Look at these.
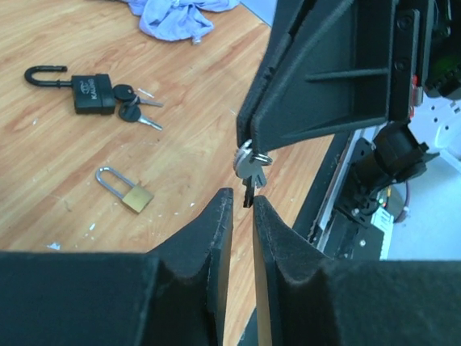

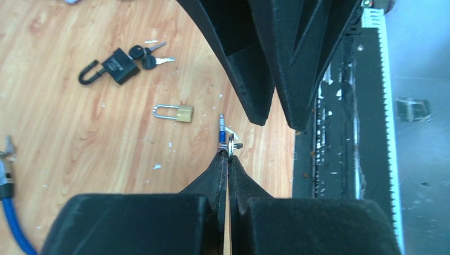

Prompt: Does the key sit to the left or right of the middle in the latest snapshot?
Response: left

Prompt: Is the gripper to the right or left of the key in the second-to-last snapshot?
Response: right

